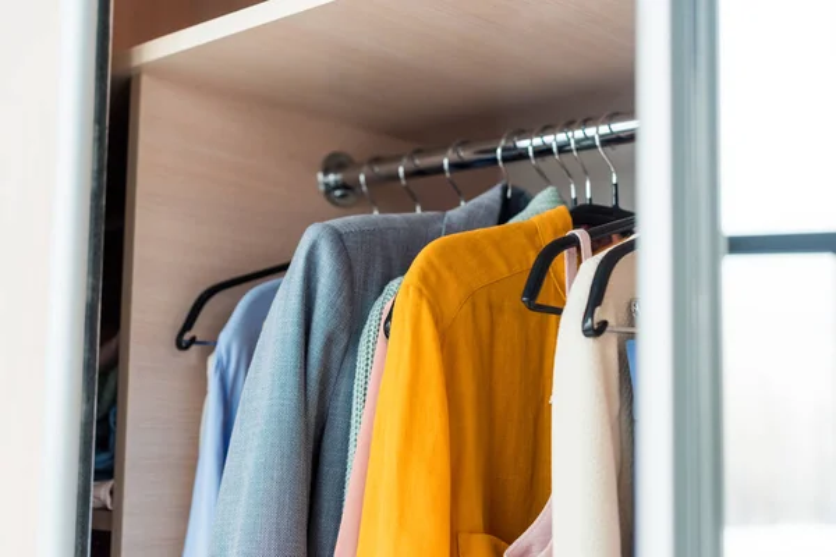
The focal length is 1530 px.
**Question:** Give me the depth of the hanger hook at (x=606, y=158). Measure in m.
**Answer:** 1.650m

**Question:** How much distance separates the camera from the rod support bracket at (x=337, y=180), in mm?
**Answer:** 1875mm

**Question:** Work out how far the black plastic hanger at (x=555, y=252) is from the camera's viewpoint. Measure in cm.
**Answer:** 139.0cm

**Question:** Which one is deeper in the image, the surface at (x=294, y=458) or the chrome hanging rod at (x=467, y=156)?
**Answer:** the chrome hanging rod at (x=467, y=156)

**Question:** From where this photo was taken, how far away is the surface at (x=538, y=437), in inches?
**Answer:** 59.6in

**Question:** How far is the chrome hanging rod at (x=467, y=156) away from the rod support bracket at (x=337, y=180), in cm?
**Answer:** 20.1cm

